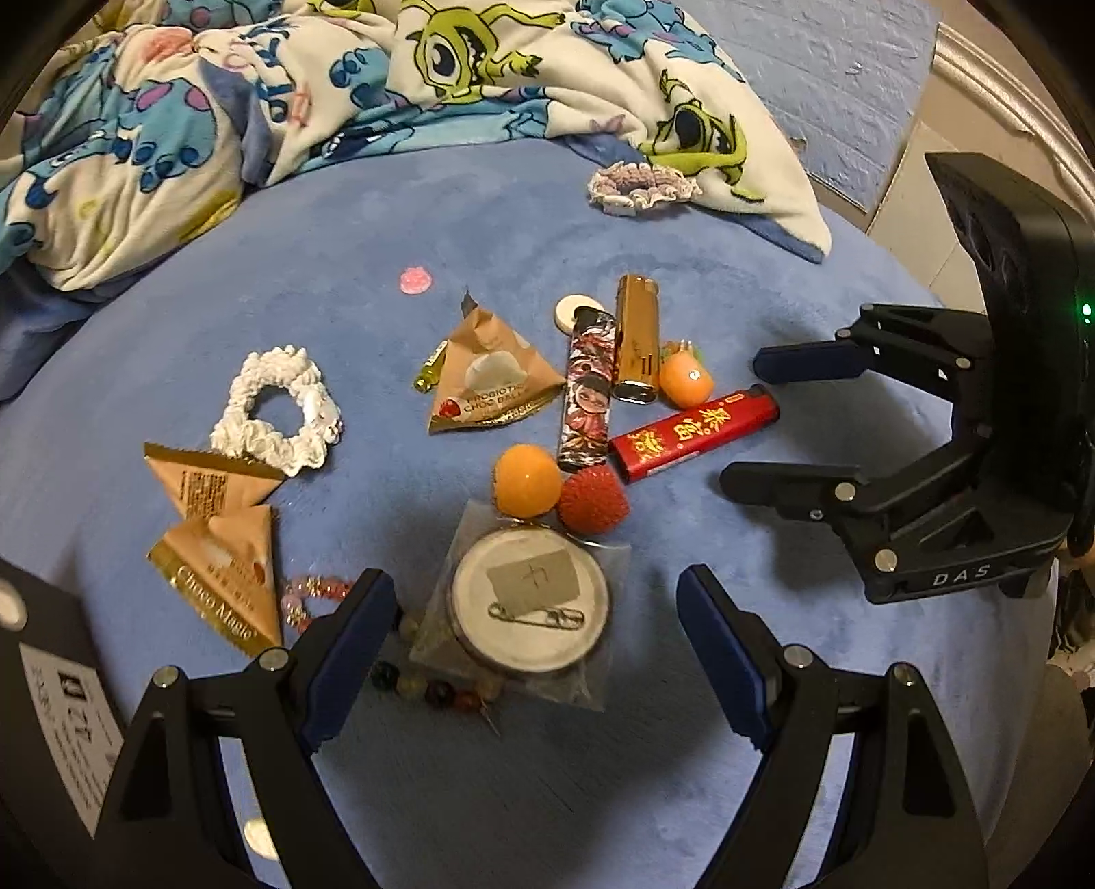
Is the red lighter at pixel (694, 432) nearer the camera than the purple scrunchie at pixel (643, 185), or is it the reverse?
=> The red lighter
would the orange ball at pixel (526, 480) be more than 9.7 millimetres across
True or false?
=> True
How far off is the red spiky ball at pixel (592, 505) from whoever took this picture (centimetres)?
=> 13.7 centimetres
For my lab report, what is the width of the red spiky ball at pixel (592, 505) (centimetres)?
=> 2.3 centimetres
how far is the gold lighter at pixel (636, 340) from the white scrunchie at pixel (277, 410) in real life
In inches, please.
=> 6.5 inches
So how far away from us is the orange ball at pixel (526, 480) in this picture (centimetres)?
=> 13.6 centimetres
